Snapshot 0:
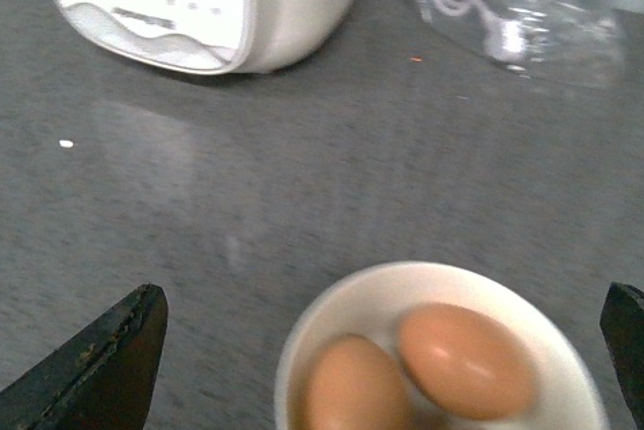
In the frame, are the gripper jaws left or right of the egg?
Left
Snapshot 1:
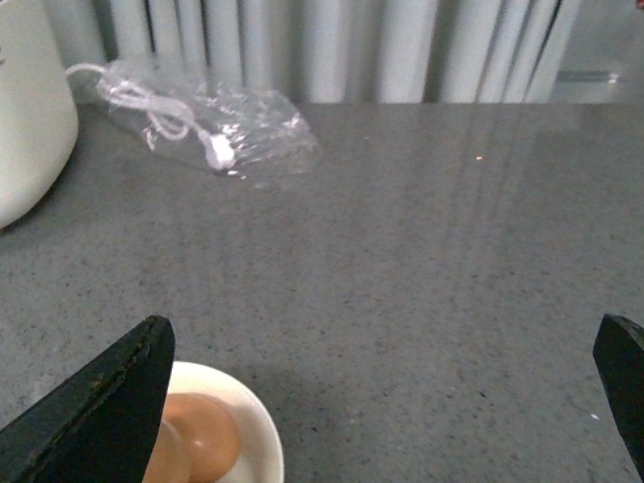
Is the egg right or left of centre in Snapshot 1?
Left
